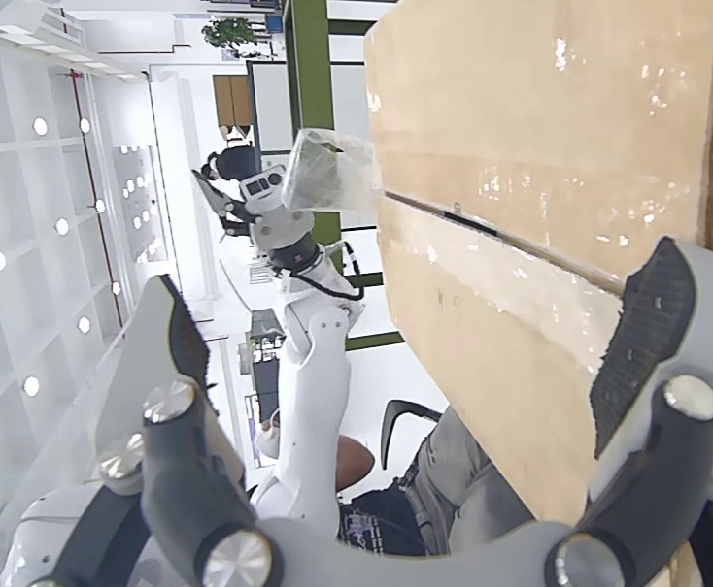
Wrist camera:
### Say which is more distant from the camera: the spot at (433, 489) or the spot at (427, 285).
spot at (433, 489)

### Of the spot at (16, 116) and the spot at (113, 494), which has the smaller depth?
spot at (113, 494)

### How much farther away does the spot at (592, 189) sit than the spot at (676, 386) (mm)? Just the number.
51

